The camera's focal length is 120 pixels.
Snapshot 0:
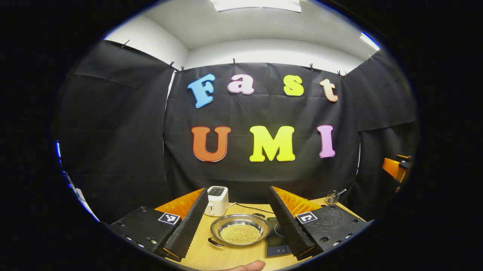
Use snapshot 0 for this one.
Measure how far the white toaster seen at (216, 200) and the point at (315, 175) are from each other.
roughly 73.0 centimeters
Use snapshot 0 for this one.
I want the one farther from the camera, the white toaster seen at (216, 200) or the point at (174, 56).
the point at (174, 56)
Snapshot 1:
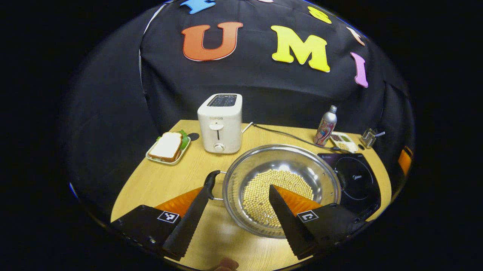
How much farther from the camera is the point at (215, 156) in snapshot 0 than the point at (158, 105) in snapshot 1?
32.5 centimeters
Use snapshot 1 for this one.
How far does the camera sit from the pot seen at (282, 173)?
roughly 30.1 centimeters
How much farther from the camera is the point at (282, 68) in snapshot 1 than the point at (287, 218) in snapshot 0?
40.7 centimeters
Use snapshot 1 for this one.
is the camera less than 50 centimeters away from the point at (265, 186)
yes
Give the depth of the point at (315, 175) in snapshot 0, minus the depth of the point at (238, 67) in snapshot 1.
27.7 centimeters
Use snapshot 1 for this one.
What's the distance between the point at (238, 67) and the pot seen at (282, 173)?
roughly 53.2 centimeters
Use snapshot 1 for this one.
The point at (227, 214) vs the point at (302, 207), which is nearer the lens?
the point at (302, 207)
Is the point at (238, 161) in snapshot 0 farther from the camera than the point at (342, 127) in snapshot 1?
yes
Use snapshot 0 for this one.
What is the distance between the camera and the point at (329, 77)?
roughly 88.6 centimeters
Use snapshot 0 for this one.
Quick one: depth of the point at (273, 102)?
roughly 91.0 centimeters
